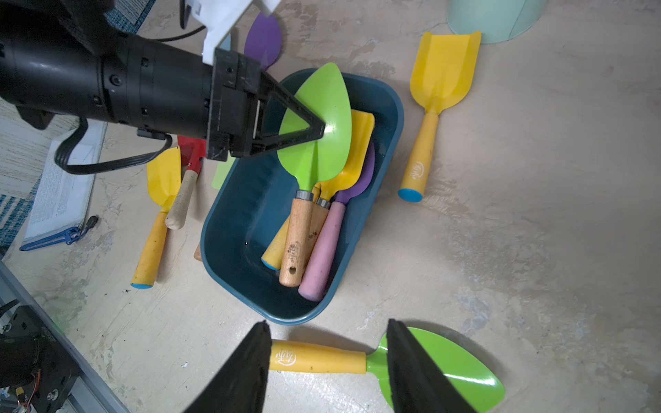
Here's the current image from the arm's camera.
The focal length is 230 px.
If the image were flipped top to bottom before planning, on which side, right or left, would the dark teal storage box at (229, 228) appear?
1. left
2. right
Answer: 1.
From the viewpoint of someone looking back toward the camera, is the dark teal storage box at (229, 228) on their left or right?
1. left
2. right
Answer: 2.
